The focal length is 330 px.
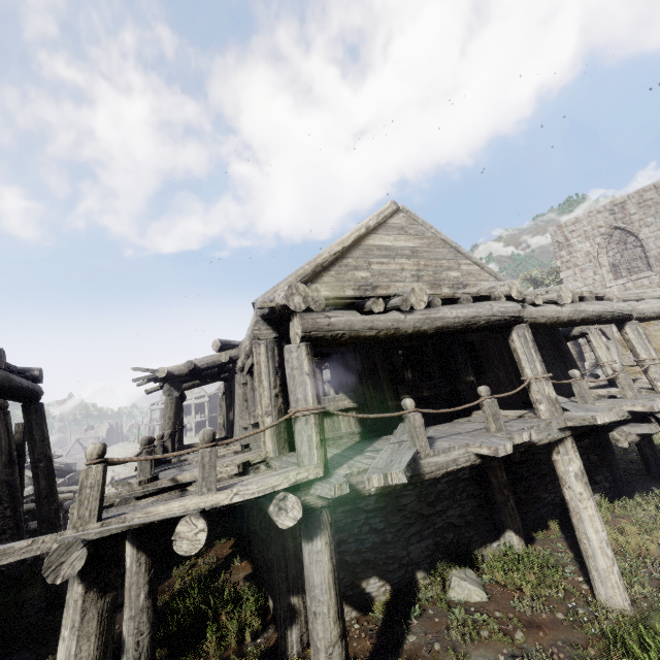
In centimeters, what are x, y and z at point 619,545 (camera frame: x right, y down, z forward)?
(581, 432, 662)

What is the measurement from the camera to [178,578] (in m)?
7.68

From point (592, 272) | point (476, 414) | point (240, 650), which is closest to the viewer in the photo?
point (240, 650)

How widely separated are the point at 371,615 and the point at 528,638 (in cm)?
237

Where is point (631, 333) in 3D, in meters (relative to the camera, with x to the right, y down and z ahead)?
(7.40, 0.09, 8.09)

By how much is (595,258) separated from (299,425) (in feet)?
70.9

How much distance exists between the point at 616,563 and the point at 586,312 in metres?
4.81

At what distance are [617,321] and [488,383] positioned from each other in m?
3.30

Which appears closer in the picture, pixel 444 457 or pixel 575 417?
pixel 444 457

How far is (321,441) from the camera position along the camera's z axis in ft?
14.1

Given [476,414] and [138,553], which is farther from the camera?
[476,414]

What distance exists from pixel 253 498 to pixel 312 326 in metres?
2.34

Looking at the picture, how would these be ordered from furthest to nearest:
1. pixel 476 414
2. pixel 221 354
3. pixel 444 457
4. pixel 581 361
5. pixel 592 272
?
1. pixel 581 361
2. pixel 592 272
3. pixel 221 354
4. pixel 476 414
5. pixel 444 457

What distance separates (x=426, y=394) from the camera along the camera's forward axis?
7.58 meters

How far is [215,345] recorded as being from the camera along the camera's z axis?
438 inches

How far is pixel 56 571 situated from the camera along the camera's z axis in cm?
284

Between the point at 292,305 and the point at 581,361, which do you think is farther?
the point at 581,361

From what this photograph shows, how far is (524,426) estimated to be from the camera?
18.0 ft

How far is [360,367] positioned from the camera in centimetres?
745

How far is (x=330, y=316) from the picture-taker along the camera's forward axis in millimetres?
5066

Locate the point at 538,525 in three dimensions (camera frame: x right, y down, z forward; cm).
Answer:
(497, 465, 785)

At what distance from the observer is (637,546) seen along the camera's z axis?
21.3 feet

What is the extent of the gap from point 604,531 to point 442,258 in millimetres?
6976
